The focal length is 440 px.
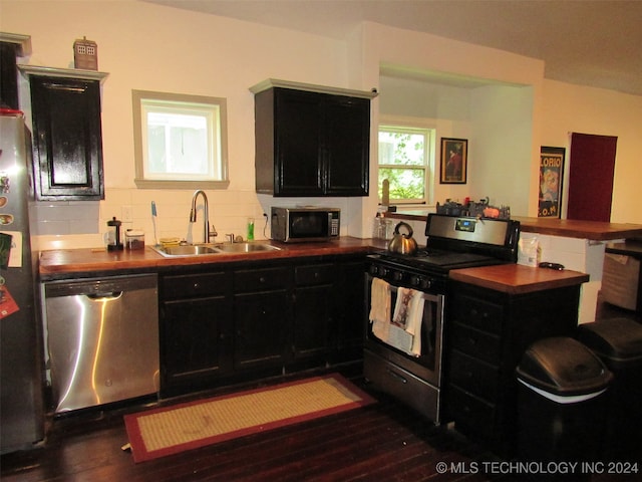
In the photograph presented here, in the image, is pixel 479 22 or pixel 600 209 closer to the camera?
pixel 479 22

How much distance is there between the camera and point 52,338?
2.64 metres

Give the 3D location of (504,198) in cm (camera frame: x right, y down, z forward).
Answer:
(223, -52, 538)

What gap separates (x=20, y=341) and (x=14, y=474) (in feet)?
2.16

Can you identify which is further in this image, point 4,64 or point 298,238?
point 298,238

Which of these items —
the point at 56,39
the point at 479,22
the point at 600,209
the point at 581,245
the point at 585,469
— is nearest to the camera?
the point at 585,469

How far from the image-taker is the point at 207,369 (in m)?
3.09

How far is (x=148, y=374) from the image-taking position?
291 cm

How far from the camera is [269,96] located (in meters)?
3.56

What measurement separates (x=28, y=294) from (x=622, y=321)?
10.7 ft

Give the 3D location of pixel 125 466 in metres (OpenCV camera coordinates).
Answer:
(-1.02, 1.18, 2.30)

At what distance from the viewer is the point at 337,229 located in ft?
12.7

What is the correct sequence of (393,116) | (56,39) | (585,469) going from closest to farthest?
(585,469)
(56,39)
(393,116)

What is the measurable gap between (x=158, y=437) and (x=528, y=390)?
204 cm

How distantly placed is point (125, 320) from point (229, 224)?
127 cm

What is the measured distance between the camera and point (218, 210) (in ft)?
12.3

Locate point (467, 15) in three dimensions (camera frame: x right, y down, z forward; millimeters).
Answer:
(1237, -1896, 3713)

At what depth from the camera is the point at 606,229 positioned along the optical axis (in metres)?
2.56

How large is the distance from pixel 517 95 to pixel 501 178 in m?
0.96

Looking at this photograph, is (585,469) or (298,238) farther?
(298,238)

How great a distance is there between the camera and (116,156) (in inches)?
132

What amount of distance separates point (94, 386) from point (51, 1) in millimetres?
2634

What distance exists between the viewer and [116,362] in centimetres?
281
